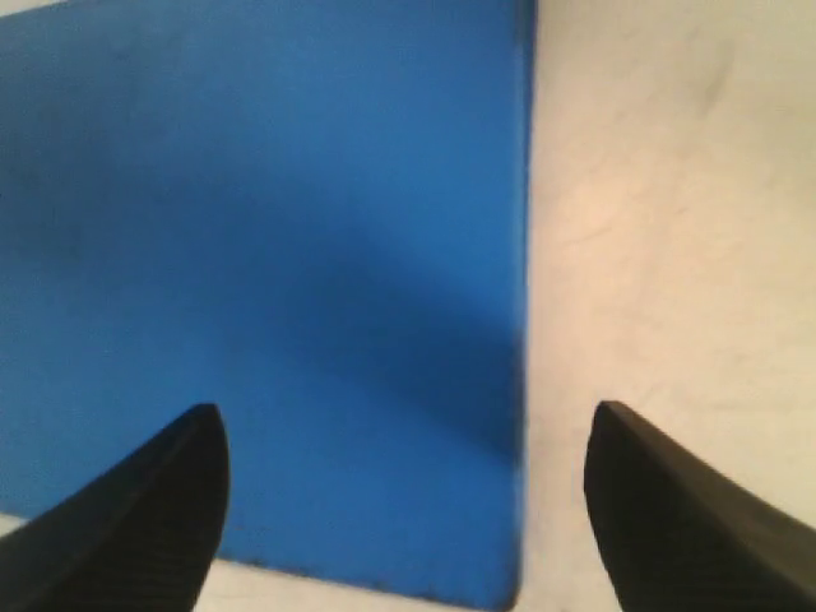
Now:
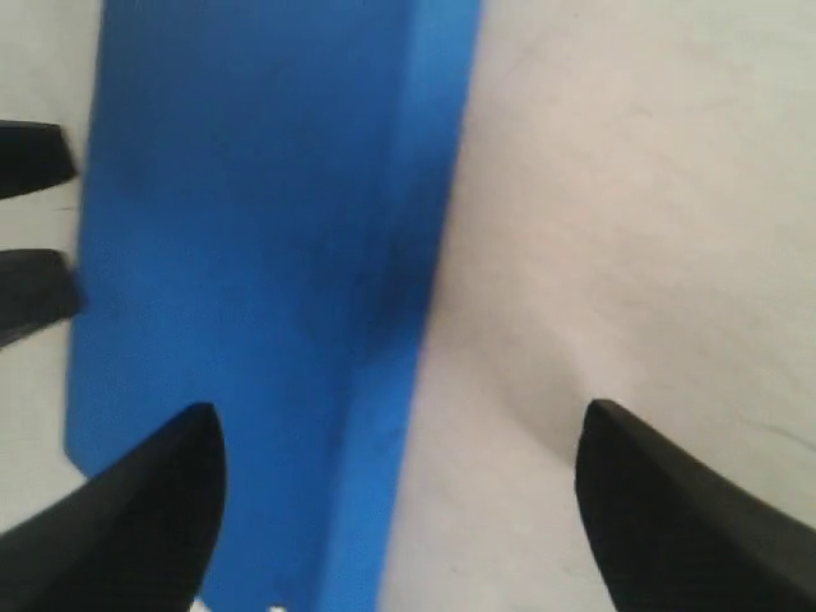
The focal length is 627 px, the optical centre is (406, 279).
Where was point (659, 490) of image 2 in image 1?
on the gripper
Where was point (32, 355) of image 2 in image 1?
out of view
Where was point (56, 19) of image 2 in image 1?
out of view
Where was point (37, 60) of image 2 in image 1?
out of view
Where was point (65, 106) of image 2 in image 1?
out of view
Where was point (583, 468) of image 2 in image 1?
on the gripper
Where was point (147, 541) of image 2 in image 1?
on the gripper
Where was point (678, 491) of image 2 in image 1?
on the gripper
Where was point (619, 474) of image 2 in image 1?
on the gripper
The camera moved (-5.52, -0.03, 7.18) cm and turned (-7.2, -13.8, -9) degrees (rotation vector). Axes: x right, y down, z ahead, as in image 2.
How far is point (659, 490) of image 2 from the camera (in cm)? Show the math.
Same point in image 1: it moves with the camera, so can't triangulate
Depth ≈ 8.8 cm
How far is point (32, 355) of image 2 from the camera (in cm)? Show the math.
Same point in image 1: out of view, so can't triangulate
Depth ≈ 27.7 cm
